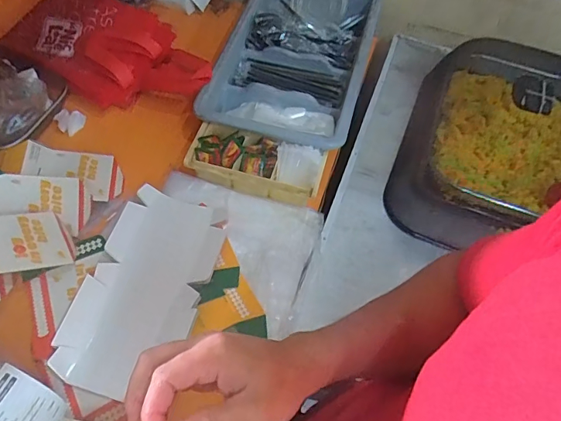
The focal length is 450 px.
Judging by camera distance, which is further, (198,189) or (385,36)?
(385,36)

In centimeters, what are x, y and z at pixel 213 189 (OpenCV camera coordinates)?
(-12.0, -3.7, 79.4)

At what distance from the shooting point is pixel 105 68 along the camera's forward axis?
2.925 ft

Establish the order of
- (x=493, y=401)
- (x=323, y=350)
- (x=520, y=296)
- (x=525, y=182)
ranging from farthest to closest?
1. (x=525, y=182)
2. (x=323, y=350)
3. (x=520, y=296)
4. (x=493, y=401)

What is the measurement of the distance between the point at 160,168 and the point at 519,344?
79.5 cm

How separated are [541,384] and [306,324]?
1.601 ft

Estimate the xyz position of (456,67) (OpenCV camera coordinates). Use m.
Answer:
(0.355, -0.291, 0.944)

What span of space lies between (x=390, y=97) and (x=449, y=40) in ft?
0.98

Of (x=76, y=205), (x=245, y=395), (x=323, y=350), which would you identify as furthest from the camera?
(x=76, y=205)

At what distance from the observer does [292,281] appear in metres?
0.72

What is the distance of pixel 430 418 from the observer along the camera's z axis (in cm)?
29.8

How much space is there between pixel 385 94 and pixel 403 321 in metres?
0.64

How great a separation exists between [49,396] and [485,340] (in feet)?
1.65

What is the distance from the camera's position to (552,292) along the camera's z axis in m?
0.26

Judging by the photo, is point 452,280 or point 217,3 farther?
point 217,3

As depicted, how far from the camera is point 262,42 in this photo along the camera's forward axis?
3.284 ft

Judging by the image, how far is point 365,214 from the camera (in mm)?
804

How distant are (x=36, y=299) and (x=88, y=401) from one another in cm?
18.7

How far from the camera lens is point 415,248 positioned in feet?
2.54

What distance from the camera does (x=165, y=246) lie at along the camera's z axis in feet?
2.36

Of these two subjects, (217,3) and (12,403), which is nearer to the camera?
(12,403)

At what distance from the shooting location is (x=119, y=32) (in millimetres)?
957

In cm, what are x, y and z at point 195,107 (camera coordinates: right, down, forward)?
(-16.5, -20.0, 85.8)
